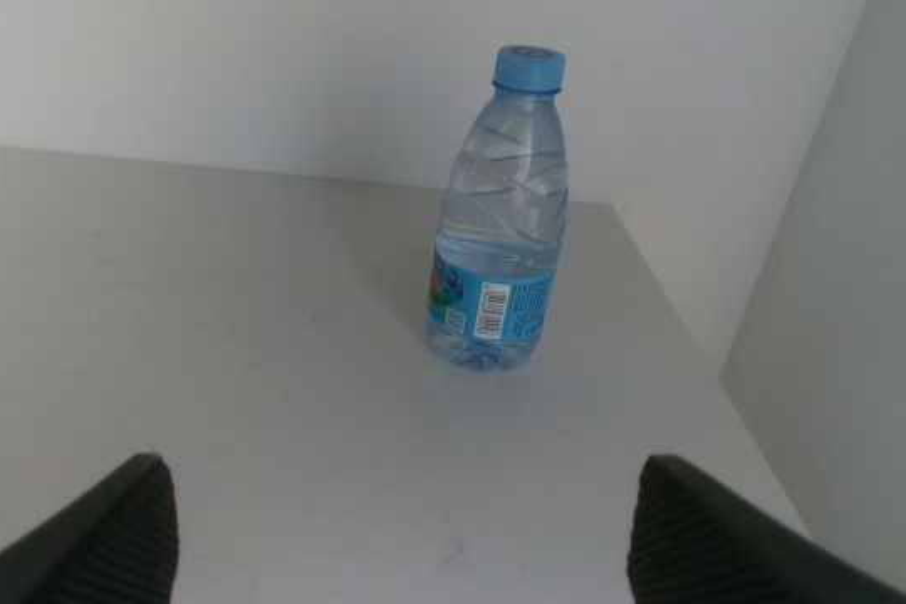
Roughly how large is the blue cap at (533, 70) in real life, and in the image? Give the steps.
Real span ≈ 3.1 cm
Opposite edges: (495, 65), (562, 74)
Apparent span = sqrt((562 - 495)^2 + (74 - 65)^2) = 68 px
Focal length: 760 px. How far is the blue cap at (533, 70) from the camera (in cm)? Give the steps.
Depth = focal length * real span / apparent span = 760 * 3.1 / 68 = 34.6 cm
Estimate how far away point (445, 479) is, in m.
0.35
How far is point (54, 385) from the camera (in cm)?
37.9
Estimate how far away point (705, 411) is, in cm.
40.8
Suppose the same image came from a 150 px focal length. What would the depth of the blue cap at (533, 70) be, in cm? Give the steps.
Depth = focal length * real span / apparent span = 150 * 3.1 / 68 = 6.8 cm
